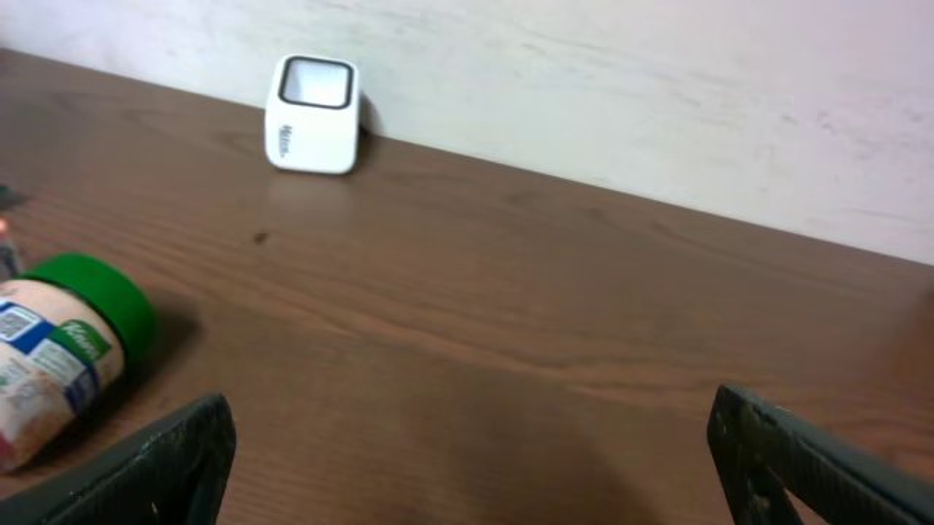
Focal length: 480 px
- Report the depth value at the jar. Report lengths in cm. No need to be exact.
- The depth is 21 cm.
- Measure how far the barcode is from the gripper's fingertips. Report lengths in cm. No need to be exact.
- Around 21 cm, I'd say.
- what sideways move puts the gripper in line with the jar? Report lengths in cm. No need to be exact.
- It's 18 cm to the left.
